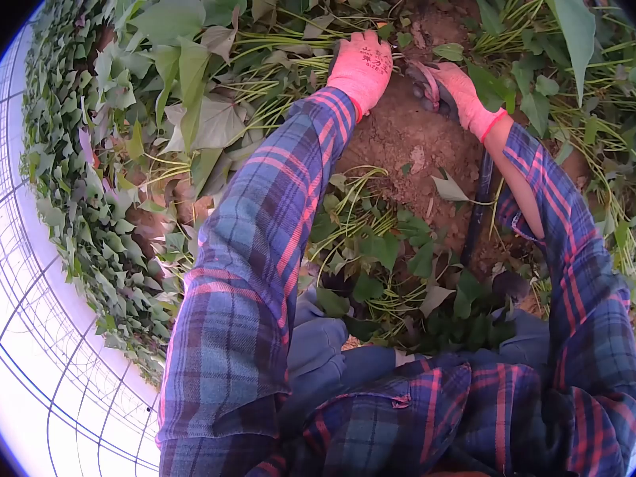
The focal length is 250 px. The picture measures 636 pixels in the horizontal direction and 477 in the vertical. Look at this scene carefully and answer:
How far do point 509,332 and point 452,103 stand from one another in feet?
1.207

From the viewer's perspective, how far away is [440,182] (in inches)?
13.27

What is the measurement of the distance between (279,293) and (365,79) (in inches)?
10.69

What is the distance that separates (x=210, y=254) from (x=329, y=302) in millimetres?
266

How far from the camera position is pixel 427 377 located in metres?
0.173

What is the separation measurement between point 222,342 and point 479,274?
0.527 m

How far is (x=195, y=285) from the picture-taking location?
15.8cm

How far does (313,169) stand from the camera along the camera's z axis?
8.68 inches

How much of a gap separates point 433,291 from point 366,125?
32.1 cm

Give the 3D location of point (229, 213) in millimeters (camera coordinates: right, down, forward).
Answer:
(-69, -20, 183)

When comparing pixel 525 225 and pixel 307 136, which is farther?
pixel 525 225

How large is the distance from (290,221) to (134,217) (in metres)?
0.772

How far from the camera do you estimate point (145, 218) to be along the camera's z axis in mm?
696

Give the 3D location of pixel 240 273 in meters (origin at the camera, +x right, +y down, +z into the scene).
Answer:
(-0.051, 0.023, 0.154)

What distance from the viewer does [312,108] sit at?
0.750ft

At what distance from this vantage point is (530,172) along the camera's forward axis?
19.4cm

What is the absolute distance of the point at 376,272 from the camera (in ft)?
1.770

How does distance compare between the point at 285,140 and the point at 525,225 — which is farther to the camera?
the point at 525,225

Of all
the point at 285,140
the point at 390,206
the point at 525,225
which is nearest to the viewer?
the point at 285,140

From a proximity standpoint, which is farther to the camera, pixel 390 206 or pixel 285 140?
pixel 390 206

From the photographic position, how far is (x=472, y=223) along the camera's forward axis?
15.81 inches

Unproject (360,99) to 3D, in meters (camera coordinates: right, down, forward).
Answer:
(0.049, -0.169, 0.261)

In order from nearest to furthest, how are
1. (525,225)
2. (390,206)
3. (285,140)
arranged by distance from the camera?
1. (285,140)
2. (525,225)
3. (390,206)
